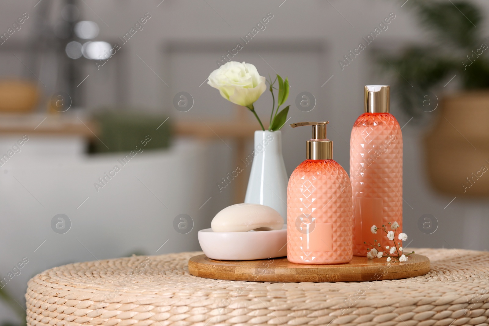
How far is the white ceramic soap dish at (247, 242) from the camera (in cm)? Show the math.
Opposite edges: (200, 245), (286, 241)
Physical size ≈ 10.5 cm
Size in pixels = √((286 - 200)² + (245 - 241)²) = 86 px
Focal length ≈ 1400 px
Depth = focal length · physical size / size in pixels = 1400 · 10.5 / 86 = 170.9 cm
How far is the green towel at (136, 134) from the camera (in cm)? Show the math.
Opposite edges: (99, 131), (172, 131)
Physical size ≈ 20.0 cm
Size in pixels = 172 - 99 = 73 px
Depth = focal length · physical size / size in pixels = 1400 · 20.0 / 73 = 383.6 cm
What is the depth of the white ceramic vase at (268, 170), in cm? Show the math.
Opposite edges: (278, 130), (274, 209)
Physical size ≈ 10.3 cm
Size in pixels = √((278 - 274)² + (209 - 130)²) = 79 px
Depth = focal length · physical size / size in pixels = 1400 · 10.3 / 79 = 182.5 cm
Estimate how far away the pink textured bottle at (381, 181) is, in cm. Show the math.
Opposite edges: (372, 84), (378, 257)
Physical size ≈ 21.4 cm
Size in pixels = √((378 - 372)² + (257 - 84)²) = 173 px
Depth = focal length · physical size / size in pixels = 1400 · 21.4 / 173 = 173.2 cm
